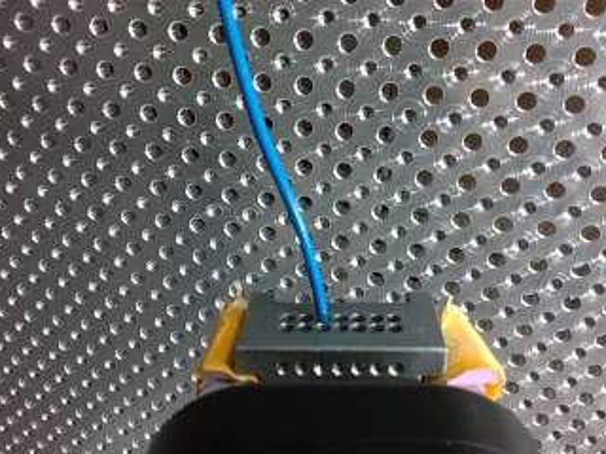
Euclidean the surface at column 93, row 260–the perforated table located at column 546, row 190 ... 10.1 in
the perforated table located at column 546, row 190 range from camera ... 10.4 in
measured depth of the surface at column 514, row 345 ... 11.9 in
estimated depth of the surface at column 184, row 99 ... 11.3 in
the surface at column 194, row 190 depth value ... 12.3 in
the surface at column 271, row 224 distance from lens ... 12.0 in
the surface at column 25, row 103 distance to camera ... 12.2 in
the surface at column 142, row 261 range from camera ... 13.3 in
